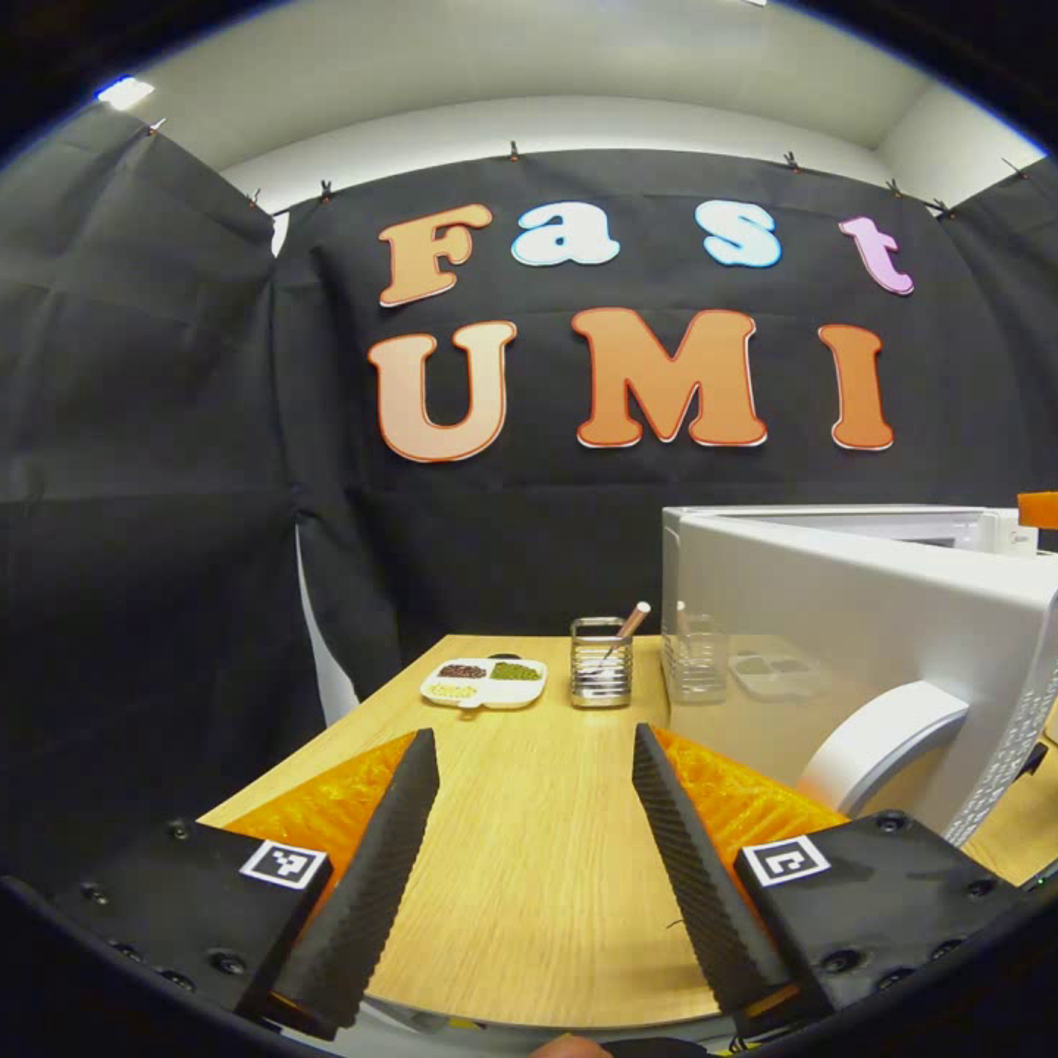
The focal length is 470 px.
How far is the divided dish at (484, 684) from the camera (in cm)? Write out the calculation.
Actual size ≈ 16.8 cm
Opposite edges: (423, 683), (545, 683)
Size in the image = 545 - 423 = 122 px
Depth = focal length * actual size / size in the image = 470 * 16.8 / 122 = 64.7 cm
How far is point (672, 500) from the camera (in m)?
0.866
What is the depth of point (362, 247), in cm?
89.7
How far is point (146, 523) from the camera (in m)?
0.552
